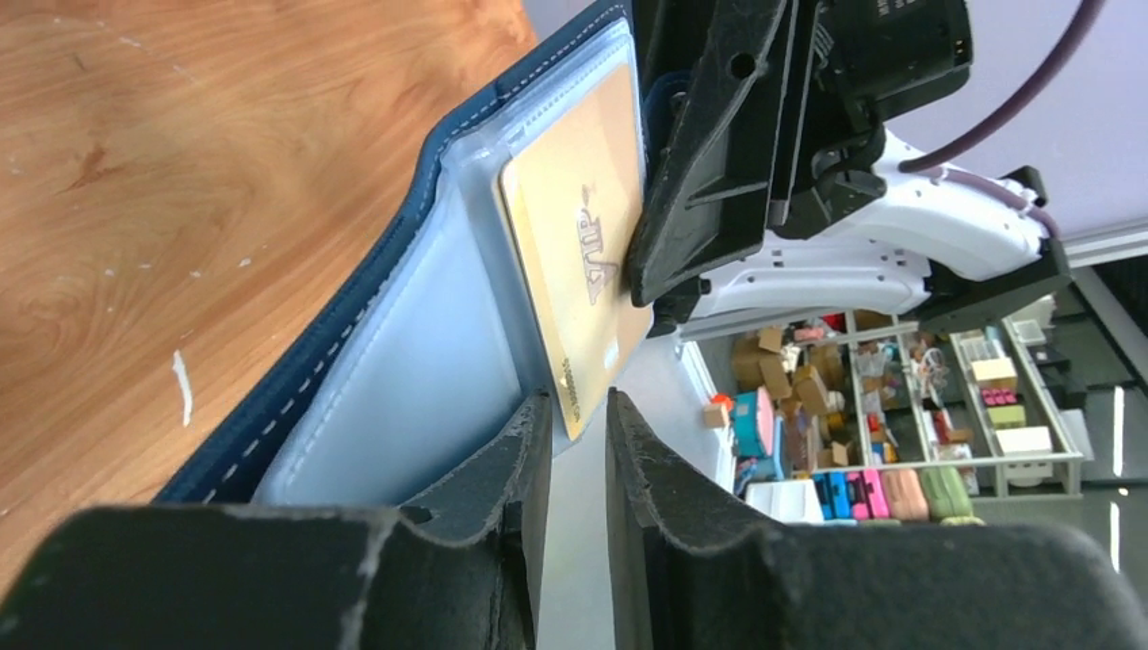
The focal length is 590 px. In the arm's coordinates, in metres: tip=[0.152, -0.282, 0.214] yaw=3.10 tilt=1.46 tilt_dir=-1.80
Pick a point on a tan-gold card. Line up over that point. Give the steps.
Tan-gold card: at (571, 183)
Spot straight below the gripper: (162, 483)
Offset right in the picture ≈ -0.036 m, after correcting for the viewing angle (in raw pixels, the point is right of the landing spot)
Offset up in the picture ≈ 0.036 m
Picture right, in the arm's axes = (cos(yaw), sin(yaw)) = (cos(3.10), sin(3.10)) = (-0.999, 0.042)
Picture up, in the arm's axes = (-sin(yaw), cos(yaw)) = (-0.042, -0.999)
Move = offset right * picture right + offset up * picture up = -0.036 * (-0.999, 0.042) + 0.036 * (-0.042, -0.999) = (0.034, -0.037) m
Goal = tip + move = (0.152, -0.282) + (0.034, -0.037) = (0.186, -0.319) m
Length of the move = sqrt(0.034^2 + (-0.037)^2) = 0.050 m
Lined up before the move (within 0.02 m)? 0.050 >= 0.02, so no
